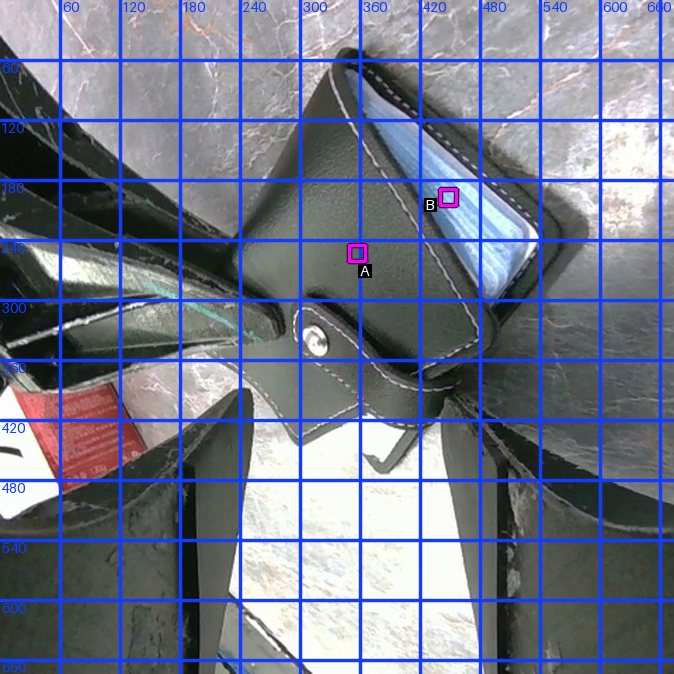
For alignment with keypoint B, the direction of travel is right.
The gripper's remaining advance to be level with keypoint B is 2cm.
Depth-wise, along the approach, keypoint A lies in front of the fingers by 2cm.
